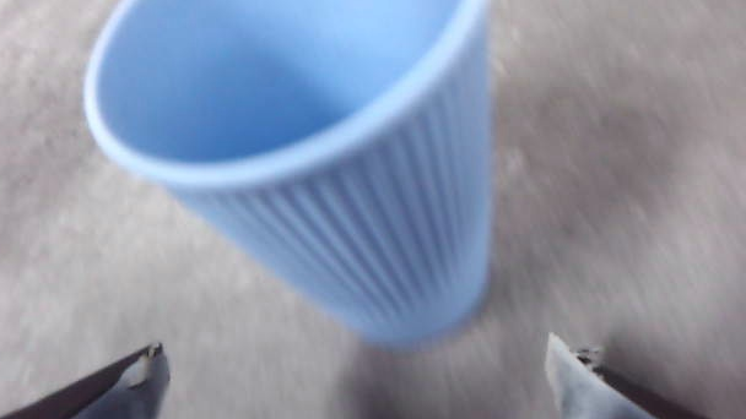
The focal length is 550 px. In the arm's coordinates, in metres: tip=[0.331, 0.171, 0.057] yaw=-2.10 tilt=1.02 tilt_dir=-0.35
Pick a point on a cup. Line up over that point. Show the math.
Cup: at (330, 168)
Spot straight below the gripper: (362, 358)
Gap right in the picture ≈ 0.013 m, after correcting for the viewing angle (in raw pixels, the point is left of the landing spot)
Gap up in the picture ≈ 0.000 m
Picture right, in the arm's axes = (cos(yaw), sin(yaw)) = (cos(-2.10), sin(-2.10)) = (-0.505, -0.863)
Picture up, in the arm's axes = (-sin(yaw), cos(yaw)) = (0.863, -0.505)
Move = gap right * picture right + gap up * picture up = 0.013 * (-0.505, -0.863) + 0.000 * (0.863, -0.505) = (-0.007, -0.011) m
Goal = tip + move = (0.331, 0.171) + (-0.007, -0.011) = (0.324, 0.160) m
Distance to move = sqrt((-0.007)^2 + (-0.011)^2) = 0.013 m
Lined up before the move (within 0.02 m)? 0.013 < 0.02, so yes
